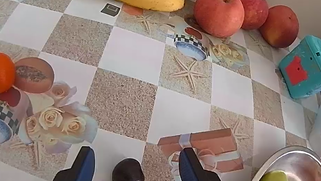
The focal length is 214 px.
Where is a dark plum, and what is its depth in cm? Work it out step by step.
Location: (128, 174)
Edges: (112, 173), (144, 173)
Apparent size = 144 − 112 = 32 px
Actual size ≈ 2.6 cm
Depth = focal length × actual size / apparent size = 214 × 2.6 / 32 = 17.4 cm
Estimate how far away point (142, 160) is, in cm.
18.9
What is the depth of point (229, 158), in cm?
20.8
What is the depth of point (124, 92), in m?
0.212
